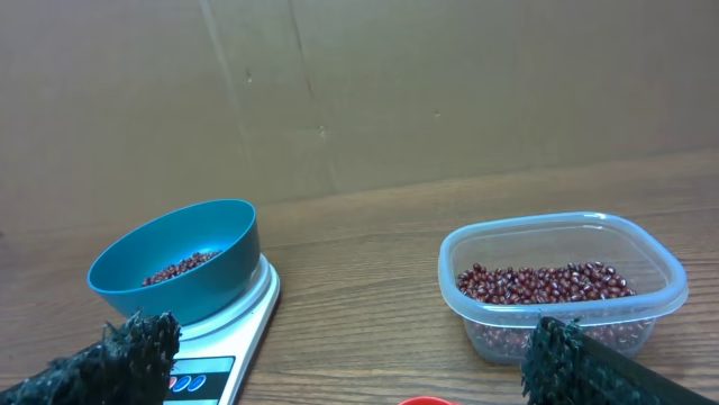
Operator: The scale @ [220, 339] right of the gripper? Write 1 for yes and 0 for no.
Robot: 0
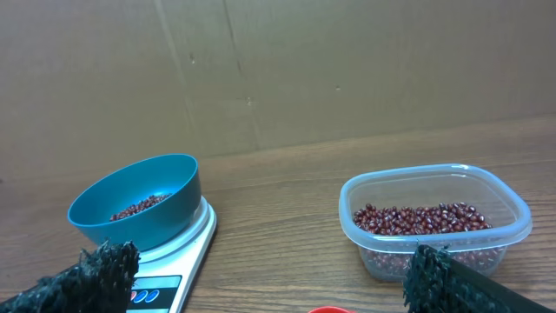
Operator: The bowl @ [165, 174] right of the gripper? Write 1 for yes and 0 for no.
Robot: 0
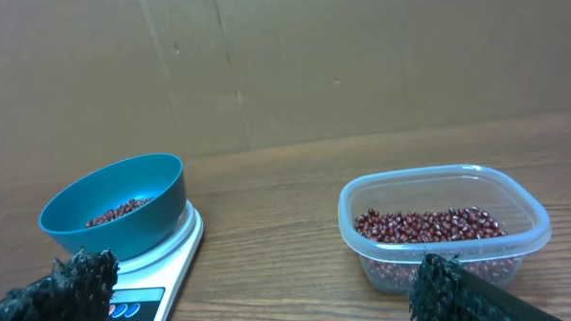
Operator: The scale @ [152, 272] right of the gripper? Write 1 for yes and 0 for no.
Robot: 0
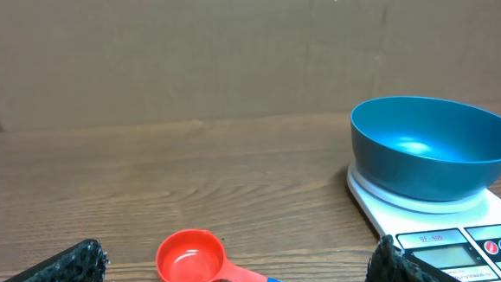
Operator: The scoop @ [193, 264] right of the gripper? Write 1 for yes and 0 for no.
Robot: 0
